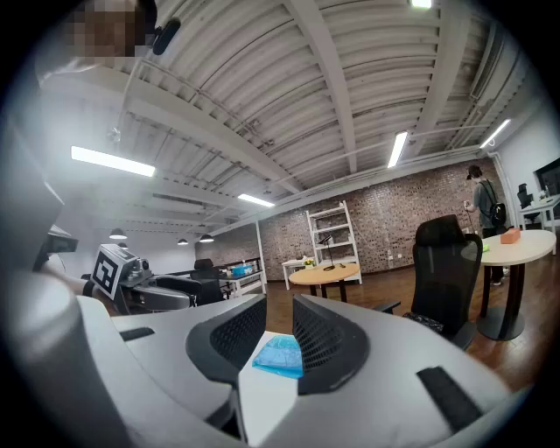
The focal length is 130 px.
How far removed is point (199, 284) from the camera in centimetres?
22.3

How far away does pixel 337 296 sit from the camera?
7.720ft

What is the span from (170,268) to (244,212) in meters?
4.356

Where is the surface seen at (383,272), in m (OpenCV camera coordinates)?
(2.656, 1.189, 2.818)

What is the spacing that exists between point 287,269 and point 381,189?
3.678 metres

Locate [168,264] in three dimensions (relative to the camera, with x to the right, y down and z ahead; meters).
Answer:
(-5.106, 1.717, 4.774)

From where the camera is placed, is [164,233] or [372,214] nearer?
[372,214]

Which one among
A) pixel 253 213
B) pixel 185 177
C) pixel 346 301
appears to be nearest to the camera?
pixel 346 301

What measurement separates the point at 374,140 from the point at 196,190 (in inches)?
164.01

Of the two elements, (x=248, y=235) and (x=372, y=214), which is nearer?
(x=372, y=214)

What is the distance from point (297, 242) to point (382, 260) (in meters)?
2.510

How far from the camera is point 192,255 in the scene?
19.432ft

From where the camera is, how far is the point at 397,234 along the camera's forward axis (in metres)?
2.735

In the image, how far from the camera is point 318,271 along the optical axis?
180.4 centimetres

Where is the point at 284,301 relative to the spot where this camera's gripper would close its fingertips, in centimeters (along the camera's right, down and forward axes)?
(8.4, 157.3, 254.3)

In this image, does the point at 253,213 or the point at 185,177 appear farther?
the point at 253,213

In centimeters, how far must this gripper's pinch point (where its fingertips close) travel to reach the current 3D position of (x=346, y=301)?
193.7

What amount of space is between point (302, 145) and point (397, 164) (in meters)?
2.528

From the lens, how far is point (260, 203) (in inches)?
128.51

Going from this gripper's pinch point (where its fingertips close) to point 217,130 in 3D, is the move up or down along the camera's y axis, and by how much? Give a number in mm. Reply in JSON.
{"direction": "up", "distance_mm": 1315}

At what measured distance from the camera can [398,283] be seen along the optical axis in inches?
77.35

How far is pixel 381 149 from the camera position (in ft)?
7.803

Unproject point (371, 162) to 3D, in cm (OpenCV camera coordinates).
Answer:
(240.1, -172.0, 290.9)

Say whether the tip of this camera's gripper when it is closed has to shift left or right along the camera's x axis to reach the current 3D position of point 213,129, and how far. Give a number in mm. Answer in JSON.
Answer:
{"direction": "left", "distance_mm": 860}

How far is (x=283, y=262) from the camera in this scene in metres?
4.343

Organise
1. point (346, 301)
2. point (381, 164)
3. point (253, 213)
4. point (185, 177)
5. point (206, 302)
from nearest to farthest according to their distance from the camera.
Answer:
point (346, 301) → point (206, 302) → point (185, 177) → point (381, 164) → point (253, 213)

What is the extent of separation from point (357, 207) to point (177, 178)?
449.2cm
